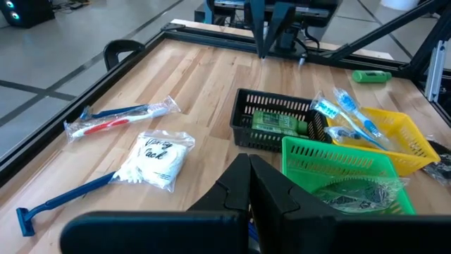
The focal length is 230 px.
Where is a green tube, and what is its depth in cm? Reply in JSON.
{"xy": [362, 76], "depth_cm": 59.1}
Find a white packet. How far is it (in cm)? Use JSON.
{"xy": [152, 165], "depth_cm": 31.3}
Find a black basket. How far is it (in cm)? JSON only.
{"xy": [252, 101], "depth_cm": 43.4}
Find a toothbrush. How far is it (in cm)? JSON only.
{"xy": [325, 106], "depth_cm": 36.8}
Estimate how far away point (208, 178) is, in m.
0.336
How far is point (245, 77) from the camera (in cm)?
56.7
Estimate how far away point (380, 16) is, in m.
4.280
